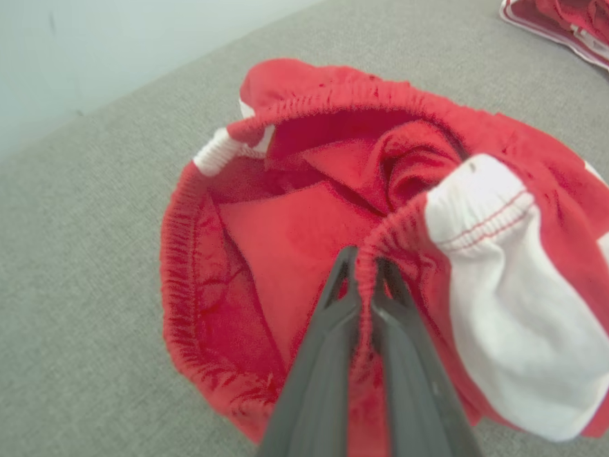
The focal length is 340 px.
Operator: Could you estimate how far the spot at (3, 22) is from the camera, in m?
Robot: 0.328 metres
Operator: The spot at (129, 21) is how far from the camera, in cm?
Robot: 39.8 centimetres
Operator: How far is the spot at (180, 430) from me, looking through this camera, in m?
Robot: 0.138 metres
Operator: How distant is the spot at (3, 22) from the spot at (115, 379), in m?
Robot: 0.361 metres
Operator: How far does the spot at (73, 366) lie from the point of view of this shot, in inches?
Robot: 6.1 inches
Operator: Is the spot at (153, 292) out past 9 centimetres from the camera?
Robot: Yes
